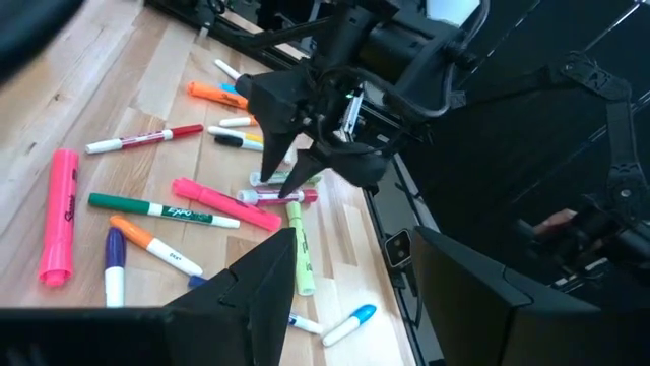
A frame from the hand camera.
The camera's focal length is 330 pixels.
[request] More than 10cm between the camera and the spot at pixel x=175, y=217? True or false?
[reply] true
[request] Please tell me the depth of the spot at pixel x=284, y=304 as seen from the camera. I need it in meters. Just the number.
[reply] 0.088
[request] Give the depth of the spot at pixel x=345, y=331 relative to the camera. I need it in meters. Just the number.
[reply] 0.340
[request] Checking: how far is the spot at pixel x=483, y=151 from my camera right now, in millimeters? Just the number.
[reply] 2286
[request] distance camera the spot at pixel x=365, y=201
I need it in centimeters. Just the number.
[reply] 55.1
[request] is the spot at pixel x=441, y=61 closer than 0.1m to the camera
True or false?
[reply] false
